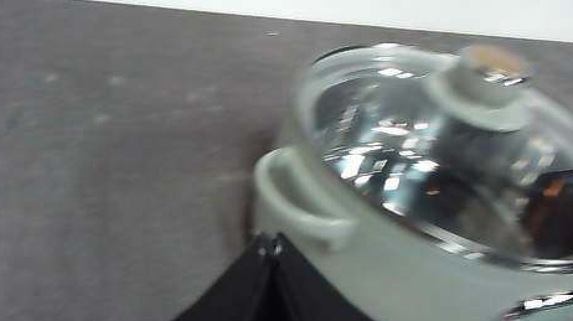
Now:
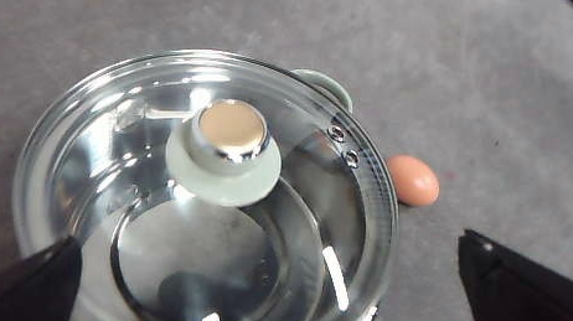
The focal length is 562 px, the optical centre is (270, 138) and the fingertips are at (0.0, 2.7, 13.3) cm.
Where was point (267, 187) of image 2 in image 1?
[512, 123]
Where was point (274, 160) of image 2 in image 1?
[524, 112]
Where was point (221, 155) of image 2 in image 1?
[480, 73]
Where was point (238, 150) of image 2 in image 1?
[499, 75]
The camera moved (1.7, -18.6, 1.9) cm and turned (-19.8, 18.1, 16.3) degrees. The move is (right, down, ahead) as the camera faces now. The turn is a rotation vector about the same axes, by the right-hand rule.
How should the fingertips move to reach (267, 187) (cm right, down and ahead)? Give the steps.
Match in image 1: (512, 123)
Lens distortion: small
Corrected for the turn = (512, 123) rotated by (19.8, -18.1, -16.3) degrees = (292, -116)
Parallax in y = -116 − 187 = -303 px
Pixels from centre = -116 − 138 = -254 px
Depth = (focal length × move down − pixels from centre × move ahead) / parallax = (562 × (-18.6) − (-254) × 1.9) / (-303) = (-10453.2 − (-482.6)) / (-303) = -9970.6 / (-303) = 32.9 cm
Right of the camera = (x − centre x) × depth / focal length = (267 − 270) × 32.9 / 562 = -0.2 cm
Down from the camera = (y − centre y) × depth / focal length = (187 − 138) × 32.9 / 562 = 2.9 cm
Offset = (right, down, depth) − fingertips = (-0.2, 2.9, 32.9) − (0.0, 2.7, 13.3) = (-0.2, 0.2, 19.6) cm
Between the fingers? no
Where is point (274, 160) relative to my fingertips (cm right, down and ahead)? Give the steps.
Match in image 1: (524, 112)
Lens distortion: small
Corrected for the turn = (524, 112) rotated by (19.8, -18.1, -16.3) degrees = (301, -130)
Parallax in y = -130 − 160 = -290 px
Pixels from centre = -130 − 138 = -268 px
Depth = (focal length × move down − pixels from centre × move ahead) / parallax = (562 × (-18.6) − (-268) × 1.9) / (-290) = (-10453.2 − (-509.2)) / (-290) = -9944 / (-290) = 34.3 cm
Right of the camera = (x − centre x) × depth / focal length = (274 − 270) × 34.3 / 562 = 0.2 cm
Down from the camera = (y − centre y) × depth / focal length = (160 − 138) × 34.3 / 562 = 1.3 cm
Offset = (right, down, depth) − fingertips = (0.2, 1.3, 34.3) − (0.0, 2.7, 13.3) = (0.2, -1.4, 21.0) cm
Between the fingers? no
